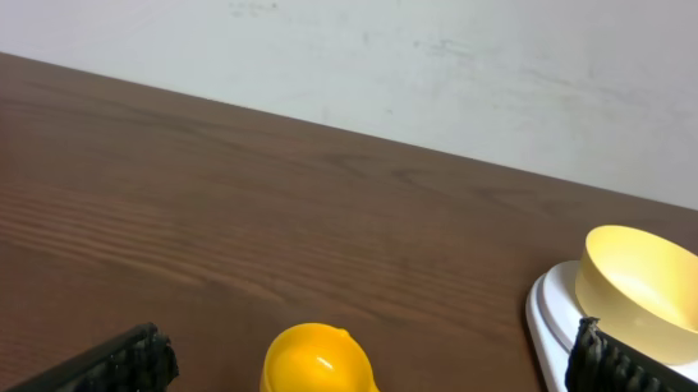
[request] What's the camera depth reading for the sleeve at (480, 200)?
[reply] not in this picture
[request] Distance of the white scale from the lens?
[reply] 0.298 metres
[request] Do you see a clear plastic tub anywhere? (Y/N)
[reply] N
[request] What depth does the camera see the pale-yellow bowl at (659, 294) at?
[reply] 0.328 metres
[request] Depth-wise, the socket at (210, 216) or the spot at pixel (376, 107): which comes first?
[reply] not visible
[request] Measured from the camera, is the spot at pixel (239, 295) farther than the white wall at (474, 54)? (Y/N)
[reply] N
